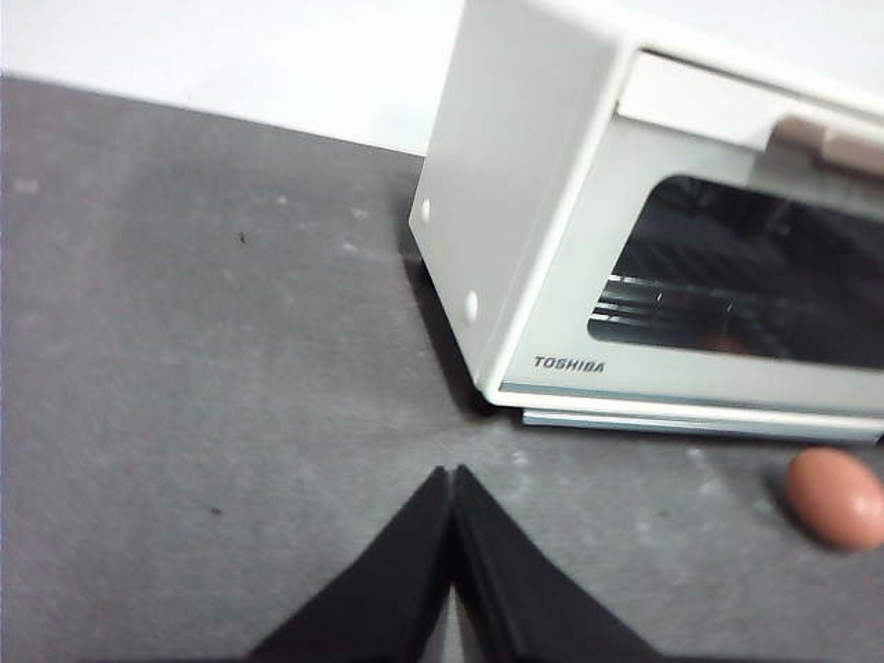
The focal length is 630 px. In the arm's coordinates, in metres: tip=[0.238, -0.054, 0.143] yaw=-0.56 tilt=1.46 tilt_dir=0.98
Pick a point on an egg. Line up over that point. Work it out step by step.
Egg: at (836, 496)
Where the gripper would land: below the picture
Gap right in the picture ≈ 0.241 m
Gap up in the picture ≈ 0.167 m
Picture right, in the arm's axes = (cos(yaw), sin(yaw)) = (cos(-0.56), sin(-0.56)) = (0.847, -0.531)
Picture up, in the arm's axes = (-sin(yaw), cos(yaw)) = (0.531, 0.847)
Move = gap right × picture right + gap up × picture up = 0.241 × (0.847, -0.531) + 0.167 × (0.531, 0.847) = (0.293, 0.013) m
New position = tip + move = (0.238, -0.054) + (0.293, 0.013) = (0.531, -0.041) m
Length of the move = √(0.293² + 0.013²) = 0.293 m
Lined up before moving (within 0.02 m)? 0.293 ≥ 0.02, so no
